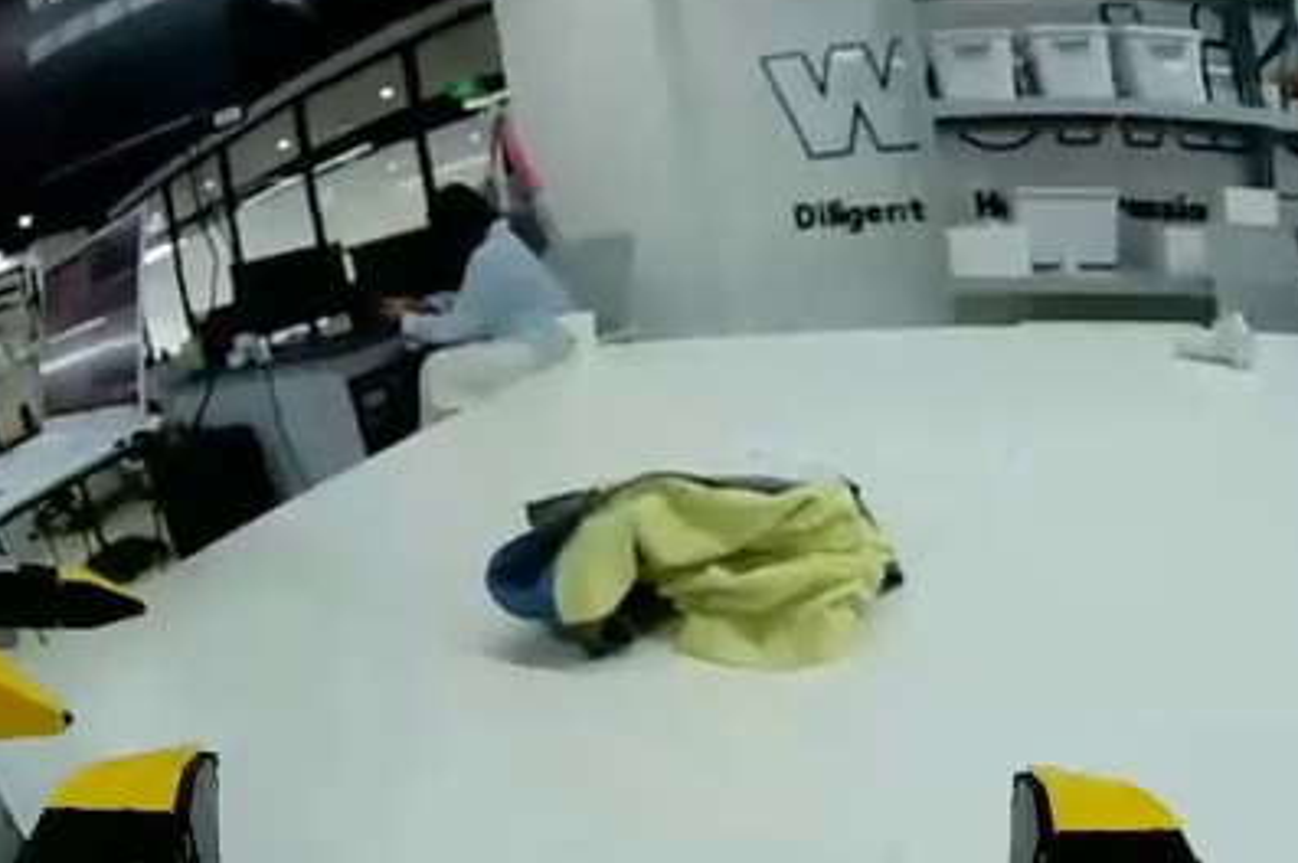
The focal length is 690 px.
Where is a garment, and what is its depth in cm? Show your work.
Location: (769, 570)
Endpoints: (691, 652), (698, 479)
Size in pixels = sqrt((698 - 691)**2 + (652 - 479)**2) = 173 px
True size ~ 9.3 cm
Distance = focal length * true size / size in pixels = 690 * 9.3 / 173 = 37.1 cm
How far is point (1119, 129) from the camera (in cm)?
187.5
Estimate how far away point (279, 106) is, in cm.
407.5
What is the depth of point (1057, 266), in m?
1.883
